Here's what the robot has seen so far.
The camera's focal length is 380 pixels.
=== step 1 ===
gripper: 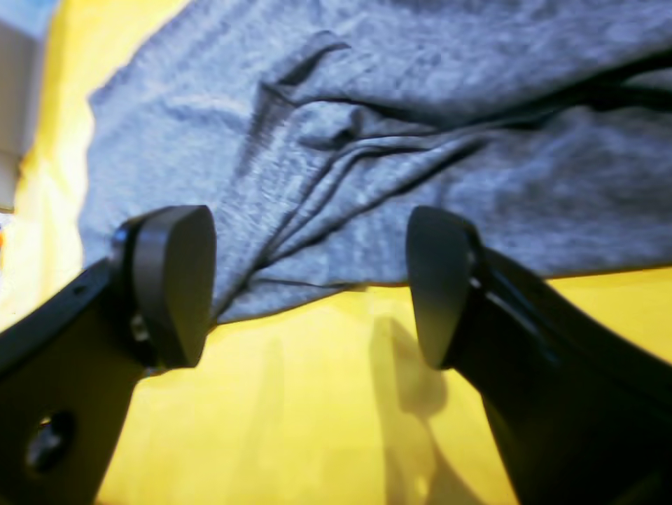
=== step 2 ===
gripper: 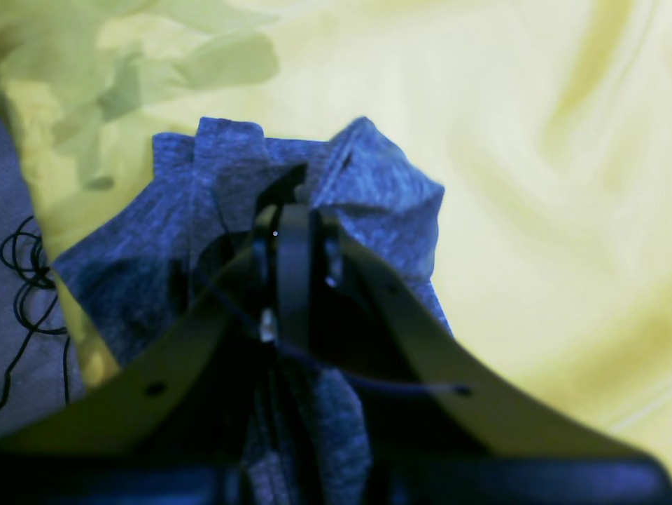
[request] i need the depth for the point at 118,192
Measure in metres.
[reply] Looking through the camera, the point at 118,192 is about 0.17 m away.
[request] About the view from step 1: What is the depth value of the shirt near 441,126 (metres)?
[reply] The scene depth at the shirt near 441,126 is 0.18 m.
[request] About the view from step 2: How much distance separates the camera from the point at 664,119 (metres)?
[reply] Seen from the camera, the point at 664,119 lies at a depth of 0.20 m.
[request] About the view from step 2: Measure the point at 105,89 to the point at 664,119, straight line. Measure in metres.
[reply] The Euclidean distance from the point at 105,89 to the point at 664,119 measures 0.28 m.
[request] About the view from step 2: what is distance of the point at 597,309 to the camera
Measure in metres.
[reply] The estimated depth of the point at 597,309 from the camera is 0.18 m.
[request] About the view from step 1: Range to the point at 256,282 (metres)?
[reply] The depth of the point at 256,282 is 0.23 m.
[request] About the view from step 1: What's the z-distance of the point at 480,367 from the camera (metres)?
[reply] The point at 480,367 sits 0.08 m from the camera.
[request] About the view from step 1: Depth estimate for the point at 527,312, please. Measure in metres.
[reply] The point at 527,312 is at a depth of 0.07 m.
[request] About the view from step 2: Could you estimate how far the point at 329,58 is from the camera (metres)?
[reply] The distance from the camera to the point at 329,58 is 0.19 m.
